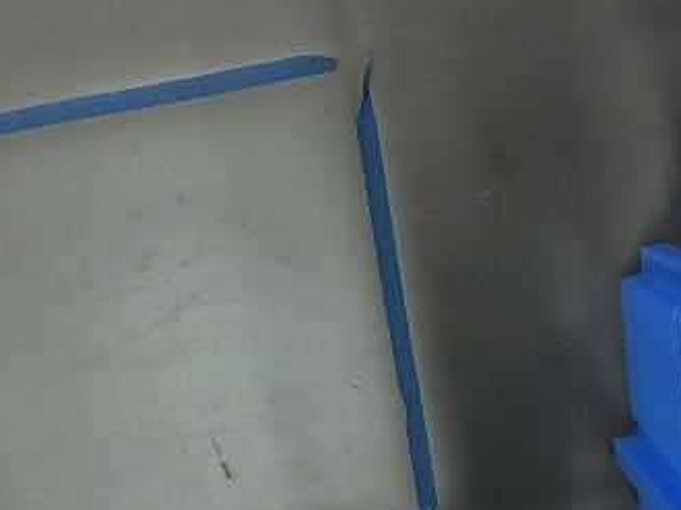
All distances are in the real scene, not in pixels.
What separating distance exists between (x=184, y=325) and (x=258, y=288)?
43 mm

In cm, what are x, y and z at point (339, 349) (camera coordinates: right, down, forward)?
(-0.1, 4.9, 48.7)

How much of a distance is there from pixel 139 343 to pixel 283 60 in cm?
16.1

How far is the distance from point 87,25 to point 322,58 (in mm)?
115

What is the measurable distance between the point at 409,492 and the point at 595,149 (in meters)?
0.198

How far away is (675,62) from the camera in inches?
18.10

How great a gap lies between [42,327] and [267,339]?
117 millimetres

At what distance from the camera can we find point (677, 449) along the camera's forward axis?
1.330 feet

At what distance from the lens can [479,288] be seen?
18.88 inches

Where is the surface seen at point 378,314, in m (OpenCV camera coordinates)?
(0.019, 0.031, 0.484)

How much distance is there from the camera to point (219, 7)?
1.523ft

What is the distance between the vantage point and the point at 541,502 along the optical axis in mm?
495

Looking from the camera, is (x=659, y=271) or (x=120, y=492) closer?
(x=659, y=271)

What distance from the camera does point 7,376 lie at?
496 mm

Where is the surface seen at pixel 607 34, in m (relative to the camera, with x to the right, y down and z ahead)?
(0.126, -0.103, 0.459)

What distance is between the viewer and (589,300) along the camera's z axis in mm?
478

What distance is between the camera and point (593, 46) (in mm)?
460

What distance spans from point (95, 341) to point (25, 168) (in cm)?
9.4

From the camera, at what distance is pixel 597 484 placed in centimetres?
49.3

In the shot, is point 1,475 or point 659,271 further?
point 1,475
